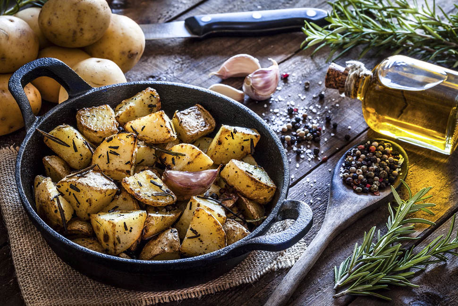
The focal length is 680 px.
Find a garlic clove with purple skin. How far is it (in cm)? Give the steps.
Location: (237, 66)
Endpoints: (208, 74), (258, 61)
Span in the image = sqrt((258 - 208)**2 + (74 - 61)**2) = 52 px
Actual span ~ 4.1 cm
Distance = focal length * actual span / span in the image = 680 * 4.1 / 52 = 53.6 cm
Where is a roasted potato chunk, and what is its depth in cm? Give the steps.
Location: (87, 192)
Endpoints: (57, 188), (115, 193)
Span in the image = sqrt((115 - 57)**2 + (193 - 188)**2) = 58 px
Actual span ~ 3.4 cm
Distance = focal length * actual span / span in the image = 680 * 3.4 / 58 = 39.9 cm
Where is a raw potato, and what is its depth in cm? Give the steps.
Location: (96, 74)
Endpoints: (60, 86), (120, 68)
Span in the image = sqrt((120 - 60)**2 + (86 - 68)**2) = 63 px
Actual span ~ 4.4 cm
Distance = focal length * actual span / span in the image = 680 * 4.4 / 63 = 47.5 cm
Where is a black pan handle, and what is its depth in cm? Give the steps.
Location: (284, 235)
Endpoints: (233, 255), (311, 210)
Span in the image = sqrt((311 - 233)**2 + (255 - 210)**2) = 90 px
Actual span ~ 4.8 cm
Distance = focal length * actual span / span in the image = 680 * 4.8 / 90 = 36.3 cm
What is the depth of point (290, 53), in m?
0.578
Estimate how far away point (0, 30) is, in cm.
46.2
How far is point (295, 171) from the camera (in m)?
0.480
